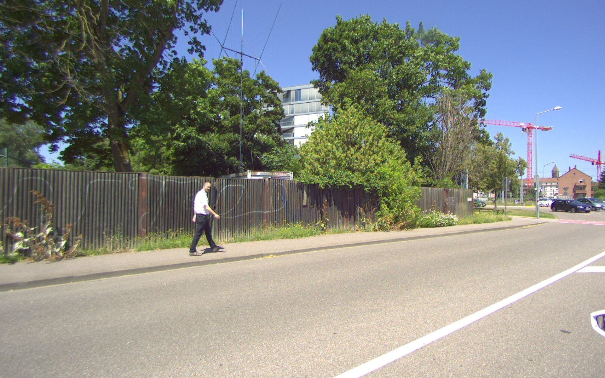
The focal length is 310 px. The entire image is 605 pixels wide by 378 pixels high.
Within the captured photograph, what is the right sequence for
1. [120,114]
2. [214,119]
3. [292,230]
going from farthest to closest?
[214,119]
[120,114]
[292,230]

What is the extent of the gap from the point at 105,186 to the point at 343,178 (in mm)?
8370

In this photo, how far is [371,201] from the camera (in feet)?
47.7

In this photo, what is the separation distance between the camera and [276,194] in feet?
37.3

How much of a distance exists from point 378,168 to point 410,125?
694 centimetres

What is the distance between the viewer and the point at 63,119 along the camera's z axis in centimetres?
1389

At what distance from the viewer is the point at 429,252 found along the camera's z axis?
336 inches

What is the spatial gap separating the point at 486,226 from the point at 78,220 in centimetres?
1692

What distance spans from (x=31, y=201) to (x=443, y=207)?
18218 mm

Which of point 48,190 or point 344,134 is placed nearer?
point 48,190

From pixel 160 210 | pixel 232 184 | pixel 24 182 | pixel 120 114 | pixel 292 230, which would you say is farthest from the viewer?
pixel 120 114

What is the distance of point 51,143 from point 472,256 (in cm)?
1970

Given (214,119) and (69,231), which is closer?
(69,231)

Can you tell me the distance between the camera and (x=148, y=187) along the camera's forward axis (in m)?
8.79

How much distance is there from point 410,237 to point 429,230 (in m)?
1.96

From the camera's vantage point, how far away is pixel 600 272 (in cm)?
619

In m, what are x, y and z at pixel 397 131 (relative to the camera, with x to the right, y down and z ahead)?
(6.49, -4.00, 21.74)

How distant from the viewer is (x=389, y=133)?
21.6 meters

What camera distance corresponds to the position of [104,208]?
8247mm

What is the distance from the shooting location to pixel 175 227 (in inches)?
362

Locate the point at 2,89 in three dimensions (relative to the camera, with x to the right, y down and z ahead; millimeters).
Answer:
(-11665, -3788, 11975)

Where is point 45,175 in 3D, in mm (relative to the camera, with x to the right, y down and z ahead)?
(-6276, -364, 7515)
